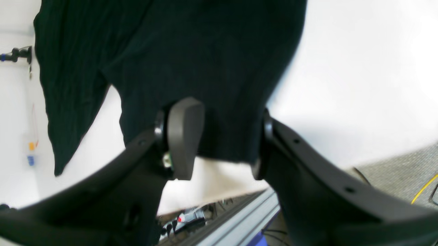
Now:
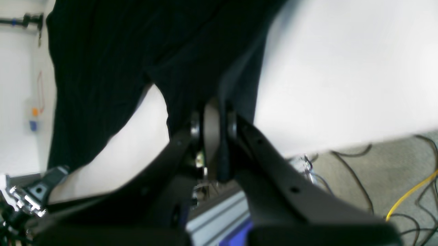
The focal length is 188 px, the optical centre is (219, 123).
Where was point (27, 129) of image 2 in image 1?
[25, 164]
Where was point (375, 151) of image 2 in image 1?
hidden
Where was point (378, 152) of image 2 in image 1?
hidden
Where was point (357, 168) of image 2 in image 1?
[365, 171]
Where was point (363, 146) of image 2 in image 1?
hidden
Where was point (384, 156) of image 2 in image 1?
hidden
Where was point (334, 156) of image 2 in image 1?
hidden
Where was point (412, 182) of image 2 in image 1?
[425, 180]
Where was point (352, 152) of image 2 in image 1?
hidden
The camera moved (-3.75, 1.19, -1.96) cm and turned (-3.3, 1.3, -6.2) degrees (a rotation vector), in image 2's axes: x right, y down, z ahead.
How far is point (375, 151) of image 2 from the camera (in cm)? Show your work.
In image 1: hidden, so can't triangulate
Depth by eye ≈ 66.8 cm
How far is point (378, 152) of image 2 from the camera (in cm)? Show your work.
In image 1: hidden, so can't triangulate
Depth by eye ≈ 66.1 cm
